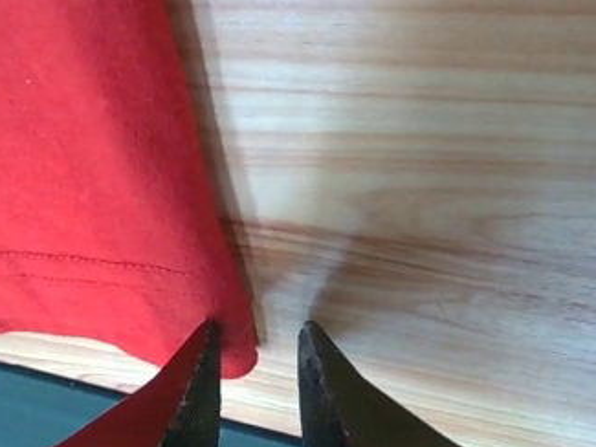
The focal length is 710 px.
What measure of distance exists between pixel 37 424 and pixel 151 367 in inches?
2.50

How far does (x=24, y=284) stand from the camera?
0.159 m

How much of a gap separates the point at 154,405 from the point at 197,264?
44mm

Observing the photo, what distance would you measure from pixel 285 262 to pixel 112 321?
47 mm

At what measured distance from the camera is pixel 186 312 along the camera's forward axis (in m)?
0.147

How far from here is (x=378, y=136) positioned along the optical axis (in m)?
0.113

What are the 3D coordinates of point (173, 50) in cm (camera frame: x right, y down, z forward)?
(-2.0, -2.7, 11.3)

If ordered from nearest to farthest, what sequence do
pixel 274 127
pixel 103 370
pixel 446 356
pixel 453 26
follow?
pixel 453 26
pixel 274 127
pixel 446 356
pixel 103 370

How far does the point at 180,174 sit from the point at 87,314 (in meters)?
0.054

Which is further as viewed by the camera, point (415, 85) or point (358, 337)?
point (358, 337)

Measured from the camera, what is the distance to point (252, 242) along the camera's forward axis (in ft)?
0.450

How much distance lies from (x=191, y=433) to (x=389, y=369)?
0.068m

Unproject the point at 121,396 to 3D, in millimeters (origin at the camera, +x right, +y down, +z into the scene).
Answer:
(-48, 48, 192)

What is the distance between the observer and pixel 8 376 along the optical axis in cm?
20.3

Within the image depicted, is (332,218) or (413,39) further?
(332,218)

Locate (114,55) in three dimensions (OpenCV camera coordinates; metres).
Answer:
(-0.029, -0.026, 0.112)

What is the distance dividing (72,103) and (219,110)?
0.084ft

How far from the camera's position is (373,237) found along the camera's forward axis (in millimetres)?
126

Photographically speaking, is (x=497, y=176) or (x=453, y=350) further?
(x=453, y=350)

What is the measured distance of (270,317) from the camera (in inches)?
5.90

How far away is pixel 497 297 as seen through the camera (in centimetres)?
12.5

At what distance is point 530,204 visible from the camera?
11.2 centimetres

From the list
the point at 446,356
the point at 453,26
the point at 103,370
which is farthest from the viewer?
the point at 103,370
